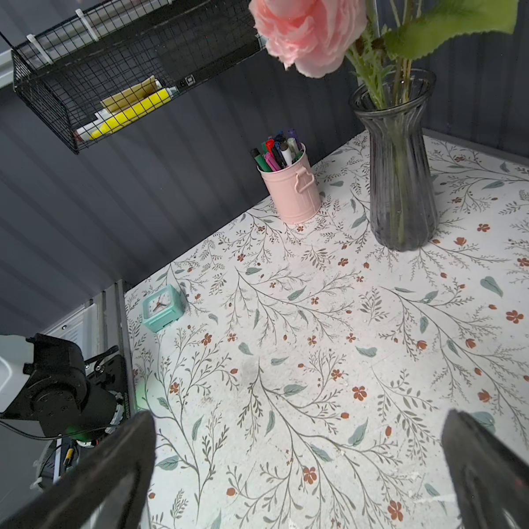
Q1. Suppose the image were accidentally flipped left-to-right. On which side of centre would the vase @ column 404, row 214 then be, left or right?
A1. left

Q2. Does the vase @ column 404, row 214 fail to be nearer the camera than the pink flower @ column 310, row 30?
A2. yes

Q3. In the camera view, is neither 'the gripper is right of the vase @ column 404, row 214' nor 'the vase @ column 404, row 214 is left of the gripper' false?
A3. no

Q4. Scanning upward from the bottom edge of the image, which of the vase @ column 404, row 214 or the pink flower @ column 310, row 30 do you hit last?
A4. the pink flower

